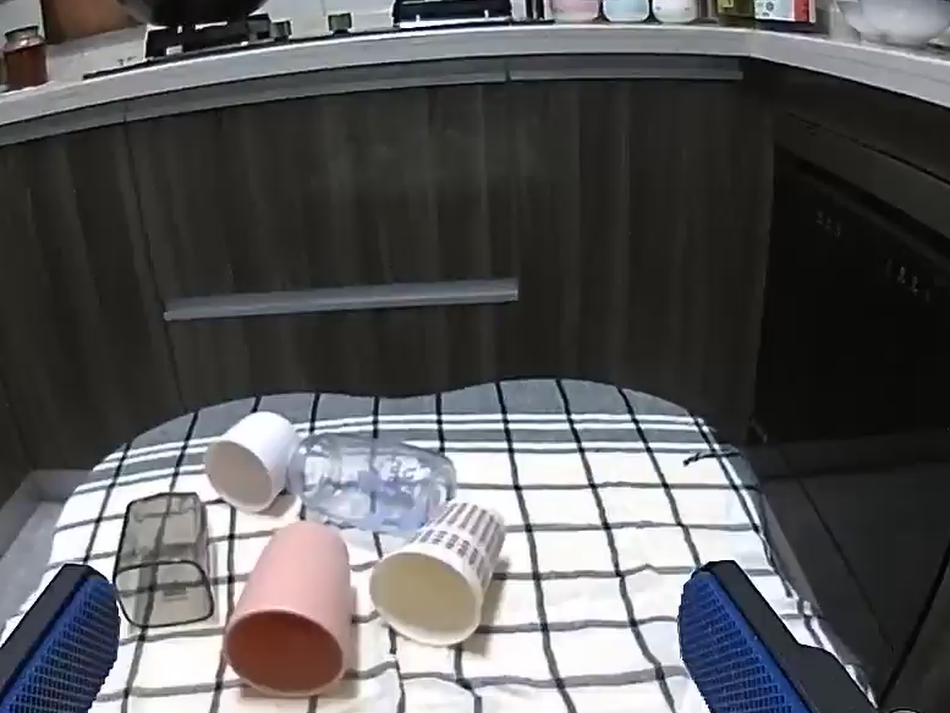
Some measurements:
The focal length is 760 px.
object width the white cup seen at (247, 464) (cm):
8.6
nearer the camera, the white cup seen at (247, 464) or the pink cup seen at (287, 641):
pink cup
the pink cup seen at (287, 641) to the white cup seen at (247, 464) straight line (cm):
18.9
